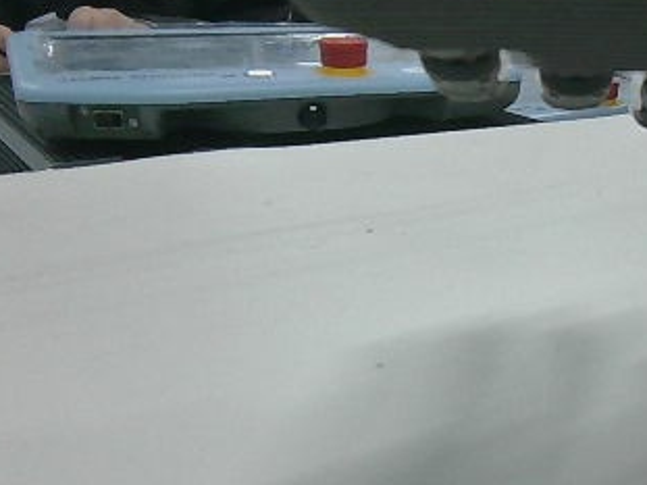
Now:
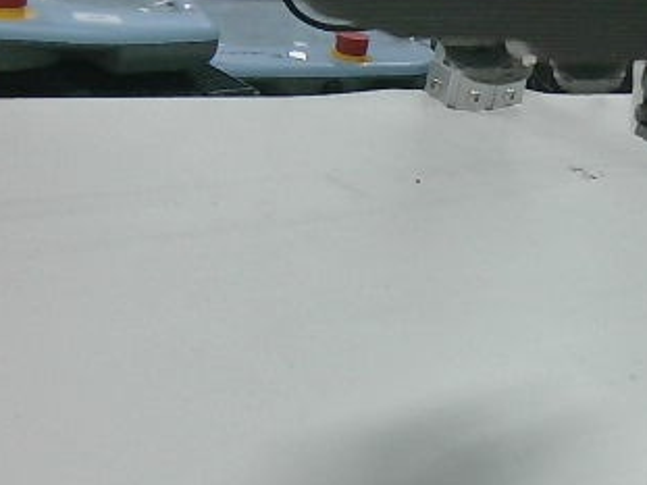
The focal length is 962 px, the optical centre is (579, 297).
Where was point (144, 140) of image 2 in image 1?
[508, 155]
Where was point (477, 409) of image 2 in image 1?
out of view
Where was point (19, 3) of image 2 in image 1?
[363, 60]
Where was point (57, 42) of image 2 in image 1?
[398, 92]
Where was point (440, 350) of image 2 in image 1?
out of view
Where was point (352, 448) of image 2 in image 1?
out of view
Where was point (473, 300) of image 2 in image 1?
out of view
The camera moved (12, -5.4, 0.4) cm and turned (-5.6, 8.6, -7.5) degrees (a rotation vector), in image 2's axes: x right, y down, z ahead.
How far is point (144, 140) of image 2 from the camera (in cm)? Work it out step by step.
Same point in image 1: (508, 155)
Lens distortion: small
With the camera's turn undone = (508, 155) rotated by (5.6, -8.6, 7.5) degrees = (384, 35)
Disparity in x = 384 - 144 = 240 px
Pixels from centre = 384 - 579 = -195 px
Depth = (focal length · move right - pixels from centre · move ahead) / disparity = (962 · 12 - (-195) · 0.4) / 240 = (11544 - (-78)) / 240 = 11622 / 240 = 48.4 cm
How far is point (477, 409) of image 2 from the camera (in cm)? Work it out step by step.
Same point in image 1: out of view, so can't triangulate
Depth ≈ 36.6 cm
